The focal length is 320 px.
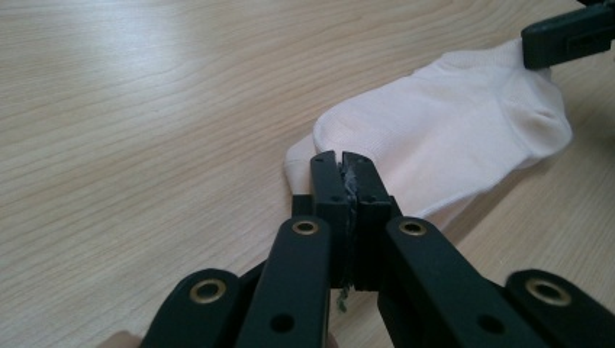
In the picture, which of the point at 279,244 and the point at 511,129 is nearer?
the point at 279,244

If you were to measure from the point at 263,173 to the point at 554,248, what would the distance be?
158mm

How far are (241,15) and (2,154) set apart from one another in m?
0.166

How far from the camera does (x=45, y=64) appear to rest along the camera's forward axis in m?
0.167

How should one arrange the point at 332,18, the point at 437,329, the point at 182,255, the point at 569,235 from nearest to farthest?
1. the point at 437,329
2. the point at 182,255
3. the point at 569,235
4. the point at 332,18

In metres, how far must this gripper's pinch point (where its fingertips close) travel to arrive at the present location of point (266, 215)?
0.043

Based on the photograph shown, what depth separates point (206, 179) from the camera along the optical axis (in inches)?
5.82

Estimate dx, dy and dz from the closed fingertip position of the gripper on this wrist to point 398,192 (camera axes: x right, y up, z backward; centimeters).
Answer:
(3.0, 0.0, -2.5)

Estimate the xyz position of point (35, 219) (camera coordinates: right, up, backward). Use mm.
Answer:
(-107, -18, -122)

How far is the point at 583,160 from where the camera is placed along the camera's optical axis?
0.703 ft

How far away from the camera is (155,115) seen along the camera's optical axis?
163mm

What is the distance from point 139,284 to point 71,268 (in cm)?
2.5

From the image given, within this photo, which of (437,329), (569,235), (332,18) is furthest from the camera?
(332,18)

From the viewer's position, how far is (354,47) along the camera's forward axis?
236 mm

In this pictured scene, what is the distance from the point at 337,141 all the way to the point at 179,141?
0.078m

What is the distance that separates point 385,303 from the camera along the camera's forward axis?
0.250 feet

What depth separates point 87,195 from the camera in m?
0.132

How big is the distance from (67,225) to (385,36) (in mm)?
244

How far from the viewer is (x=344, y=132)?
6.17 inches

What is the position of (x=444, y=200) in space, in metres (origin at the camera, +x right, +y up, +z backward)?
(0.059, -0.012, -0.136)

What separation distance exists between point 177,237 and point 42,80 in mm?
115

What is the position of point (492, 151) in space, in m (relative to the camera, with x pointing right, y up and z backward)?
(0.098, 0.012, -0.166)

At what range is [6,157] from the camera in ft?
0.441

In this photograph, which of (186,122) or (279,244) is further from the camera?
(186,122)

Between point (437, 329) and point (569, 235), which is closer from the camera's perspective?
point (437, 329)

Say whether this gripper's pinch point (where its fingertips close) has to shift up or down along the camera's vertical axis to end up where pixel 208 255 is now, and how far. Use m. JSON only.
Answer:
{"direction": "down", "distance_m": 0.026}

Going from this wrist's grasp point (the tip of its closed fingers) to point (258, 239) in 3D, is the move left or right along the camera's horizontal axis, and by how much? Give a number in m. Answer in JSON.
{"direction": "left", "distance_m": 0.031}
